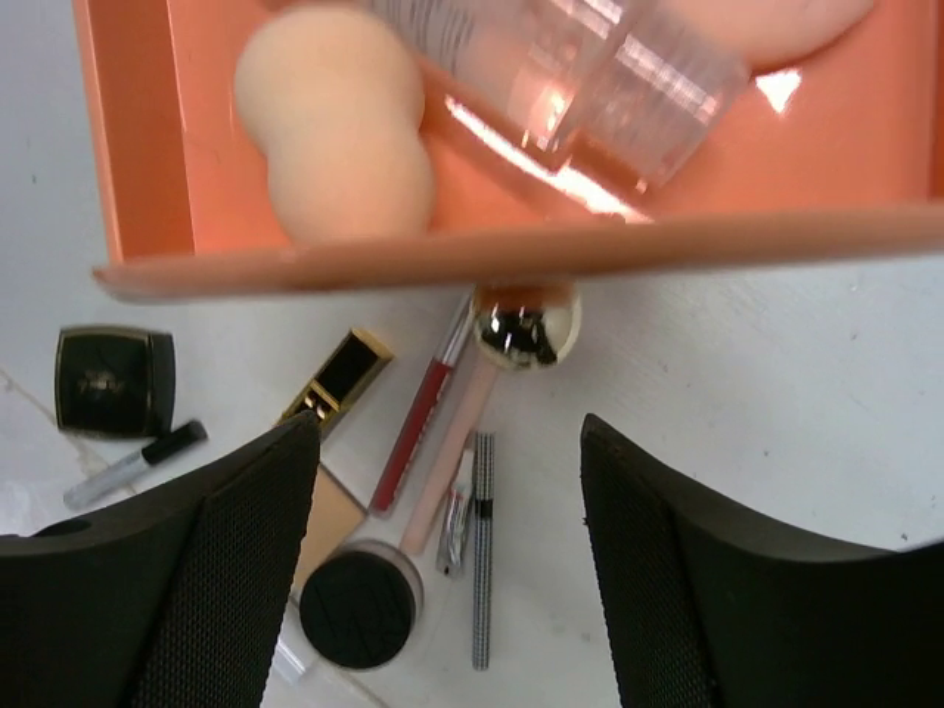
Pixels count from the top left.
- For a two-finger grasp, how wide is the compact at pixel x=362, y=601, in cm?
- About 6.6 cm.
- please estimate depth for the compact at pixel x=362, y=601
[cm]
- Looks like 30.1 cm.
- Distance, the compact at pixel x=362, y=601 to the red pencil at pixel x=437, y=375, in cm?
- approx 12.4 cm
